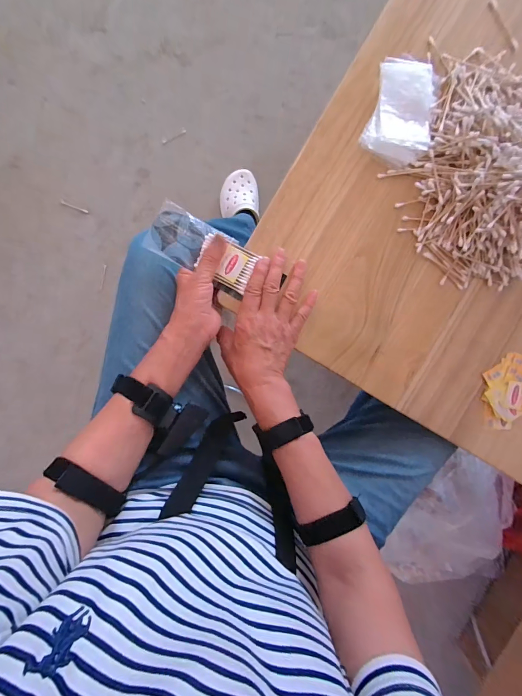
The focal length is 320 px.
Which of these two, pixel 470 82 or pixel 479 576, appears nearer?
pixel 470 82

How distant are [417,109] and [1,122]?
976mm

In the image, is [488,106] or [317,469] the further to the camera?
[488,106]

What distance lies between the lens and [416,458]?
0.471 meters

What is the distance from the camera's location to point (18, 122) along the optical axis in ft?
2.629

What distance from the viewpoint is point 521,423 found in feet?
1.530

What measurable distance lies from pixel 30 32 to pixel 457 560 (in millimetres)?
1734

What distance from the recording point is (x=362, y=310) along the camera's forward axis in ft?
1.449

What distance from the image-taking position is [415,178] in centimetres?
42.8

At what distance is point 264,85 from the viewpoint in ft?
2.886

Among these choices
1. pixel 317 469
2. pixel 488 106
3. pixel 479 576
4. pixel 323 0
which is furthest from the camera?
pixel 479 576

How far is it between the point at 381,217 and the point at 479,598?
1264 mm

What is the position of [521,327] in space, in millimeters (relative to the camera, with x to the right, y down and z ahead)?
(372, -29, 460)

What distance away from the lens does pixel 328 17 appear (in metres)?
0.864

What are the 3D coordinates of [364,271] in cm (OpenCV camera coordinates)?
(14.1, -10.4, 43.8)

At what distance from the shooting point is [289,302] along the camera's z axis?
410 mm

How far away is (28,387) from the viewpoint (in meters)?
0.873

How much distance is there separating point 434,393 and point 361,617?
292 millimetres

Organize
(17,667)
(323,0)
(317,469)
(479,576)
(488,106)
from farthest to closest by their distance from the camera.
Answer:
1. (479,576)
2. (323,0)
3. (488,106)
4. (317,469)
5. (17,667)

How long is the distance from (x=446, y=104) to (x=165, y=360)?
487 mm

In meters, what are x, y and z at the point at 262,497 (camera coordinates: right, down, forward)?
(0.002, 0.179, 0.387)

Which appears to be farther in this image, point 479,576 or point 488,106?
point 479,576

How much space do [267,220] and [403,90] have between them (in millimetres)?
236
